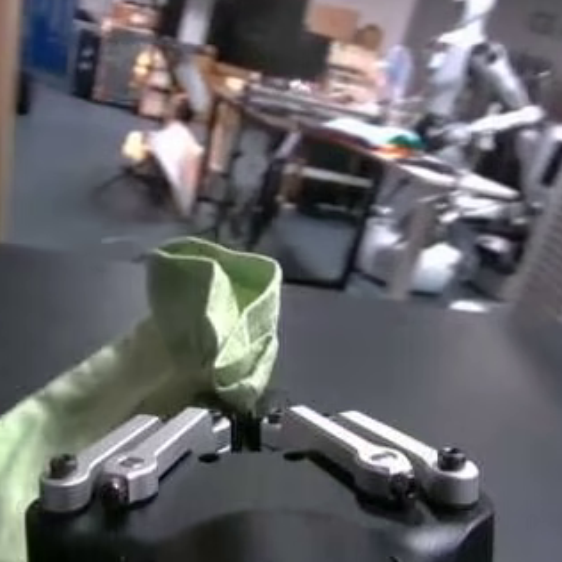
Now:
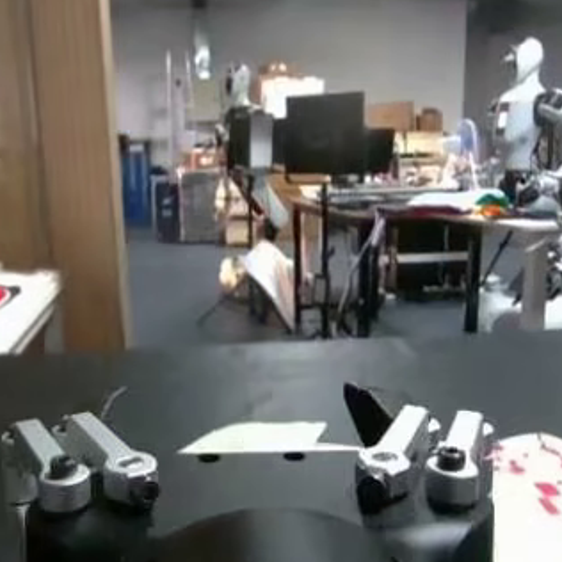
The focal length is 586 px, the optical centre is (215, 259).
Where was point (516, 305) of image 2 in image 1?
[398, 244]
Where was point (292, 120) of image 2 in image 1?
[233, 2]
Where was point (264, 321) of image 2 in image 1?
[160, 203]
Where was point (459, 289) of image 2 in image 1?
[353, 213]
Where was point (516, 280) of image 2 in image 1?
[405, 218]
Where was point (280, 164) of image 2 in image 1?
[211, 46]
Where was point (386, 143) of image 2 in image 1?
[321, 52]
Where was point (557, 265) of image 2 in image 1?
[442, 217]
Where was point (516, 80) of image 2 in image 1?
[460, 23]
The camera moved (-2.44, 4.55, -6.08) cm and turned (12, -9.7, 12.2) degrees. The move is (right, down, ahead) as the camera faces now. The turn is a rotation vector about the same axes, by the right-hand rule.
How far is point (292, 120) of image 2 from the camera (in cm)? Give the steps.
Match in image 1: (233, 2)
Lens distortion: small
Corrected for the turn = (233, 2) rotated by (-12, 9.7, -12.2) degrees = (289, 127)
Shift in y = 127 - 120 = 7 px, too small to triangulate
Depth ≈ 236.5 cm
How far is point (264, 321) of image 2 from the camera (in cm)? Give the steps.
Match in image 1: (160, 203)
Lens distortion: small
Corrected for the turn = (160, 203) rotated by (-12, 9.7, -12.2) degrees = (262, 328)
Shift in y = 328 - 321 = 7 px, too small to triangulate
Depth ≈ 356.3 cm
